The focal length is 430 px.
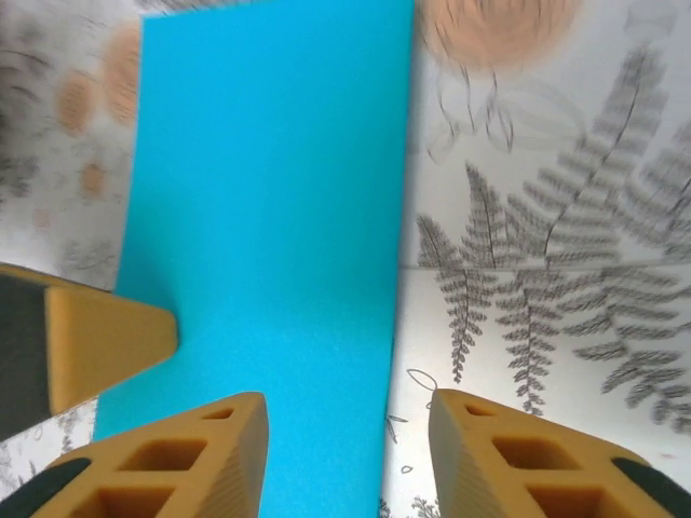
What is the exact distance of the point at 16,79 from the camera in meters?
0.220

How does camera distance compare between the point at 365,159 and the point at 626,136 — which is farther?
the point at 365,159

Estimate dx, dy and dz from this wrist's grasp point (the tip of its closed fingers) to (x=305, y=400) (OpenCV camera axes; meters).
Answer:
(-0.014, 0.013, 0.048)

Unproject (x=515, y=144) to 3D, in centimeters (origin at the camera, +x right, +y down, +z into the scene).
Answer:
(4.4, -3.0, 11.1)

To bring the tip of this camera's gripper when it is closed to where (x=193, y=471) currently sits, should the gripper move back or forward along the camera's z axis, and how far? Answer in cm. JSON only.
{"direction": "back", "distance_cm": 3.2}

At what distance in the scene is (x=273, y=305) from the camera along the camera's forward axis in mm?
143

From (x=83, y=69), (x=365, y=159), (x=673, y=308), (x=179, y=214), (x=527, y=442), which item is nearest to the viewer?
(x=527, y=442)

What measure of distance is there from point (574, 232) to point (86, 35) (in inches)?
8.49

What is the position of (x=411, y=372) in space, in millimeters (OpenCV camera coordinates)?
(20, 35, 130)

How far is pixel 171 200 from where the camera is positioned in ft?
0.516

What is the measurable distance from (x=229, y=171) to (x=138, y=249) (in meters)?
0.051

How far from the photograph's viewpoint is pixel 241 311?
14.8 centimetres

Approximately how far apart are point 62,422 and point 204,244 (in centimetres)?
15.6

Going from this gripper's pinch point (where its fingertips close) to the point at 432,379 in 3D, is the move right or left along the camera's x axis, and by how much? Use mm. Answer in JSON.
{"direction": "right", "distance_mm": 25}

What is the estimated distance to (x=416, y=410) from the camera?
130 mm

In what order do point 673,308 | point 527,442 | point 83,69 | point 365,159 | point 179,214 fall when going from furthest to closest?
point 83,69 → point 179,214 → point 365,159 → point 673,308 → point 527,442

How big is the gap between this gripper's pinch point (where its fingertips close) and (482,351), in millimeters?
46

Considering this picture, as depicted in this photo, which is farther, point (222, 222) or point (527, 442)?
point (222, 222)

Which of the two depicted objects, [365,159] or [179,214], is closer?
[365,159]

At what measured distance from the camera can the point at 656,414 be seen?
10.1 cm

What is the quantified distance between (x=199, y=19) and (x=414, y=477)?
0.173 meters

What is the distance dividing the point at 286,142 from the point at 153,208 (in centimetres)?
6.1

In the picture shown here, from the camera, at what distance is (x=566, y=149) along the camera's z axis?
10.6 centimetres

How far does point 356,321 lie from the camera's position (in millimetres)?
135

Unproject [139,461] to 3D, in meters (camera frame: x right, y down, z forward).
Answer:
(-0.034, 0.033, 0.068)

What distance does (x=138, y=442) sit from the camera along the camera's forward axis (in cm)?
6.9

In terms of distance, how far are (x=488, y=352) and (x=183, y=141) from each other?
12.6 cm
